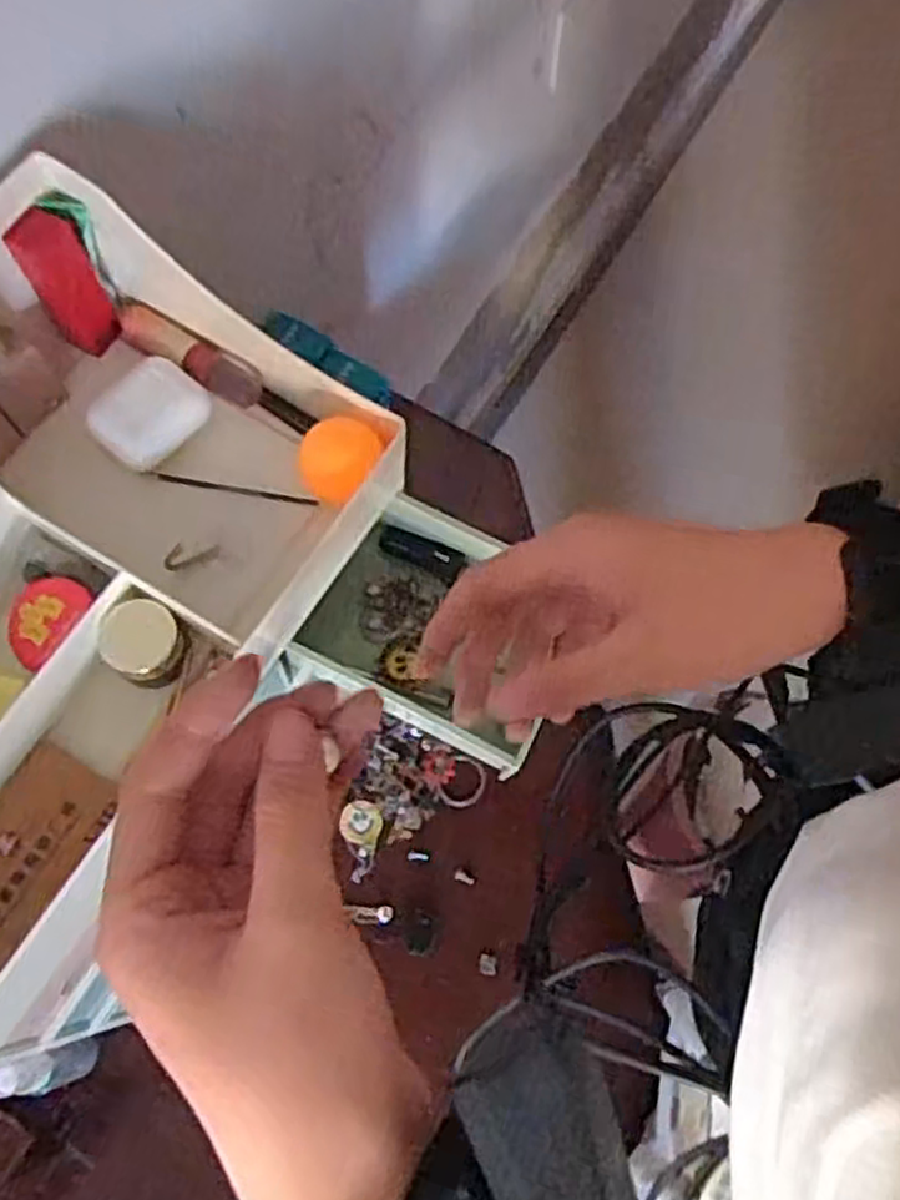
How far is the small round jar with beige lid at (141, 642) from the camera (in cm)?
40.4
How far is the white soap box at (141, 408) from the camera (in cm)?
44.8
